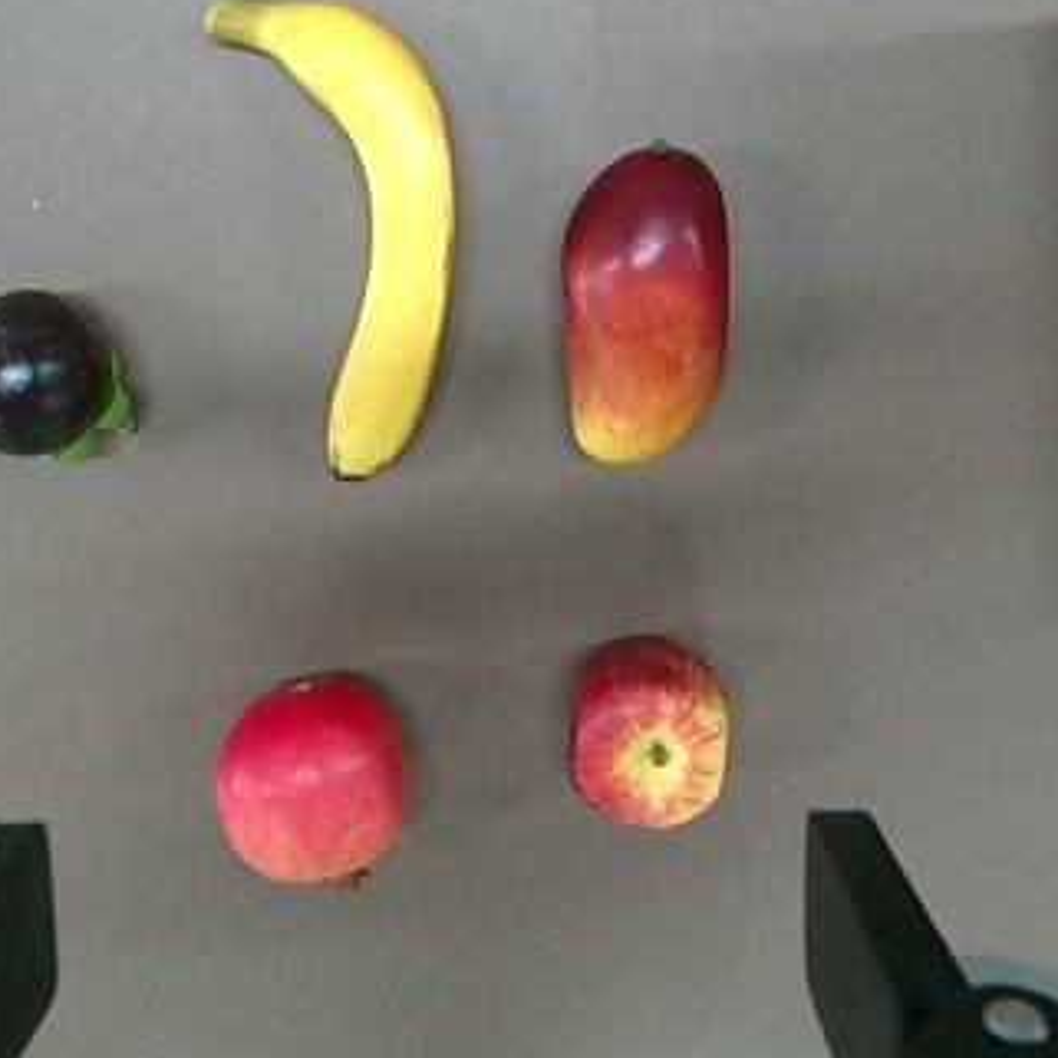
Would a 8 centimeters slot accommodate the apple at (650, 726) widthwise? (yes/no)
Yes

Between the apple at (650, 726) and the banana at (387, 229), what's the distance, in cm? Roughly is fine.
21 centimeters

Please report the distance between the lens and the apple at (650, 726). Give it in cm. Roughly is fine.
49 centimeters

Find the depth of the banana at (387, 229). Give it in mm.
476 millimeters

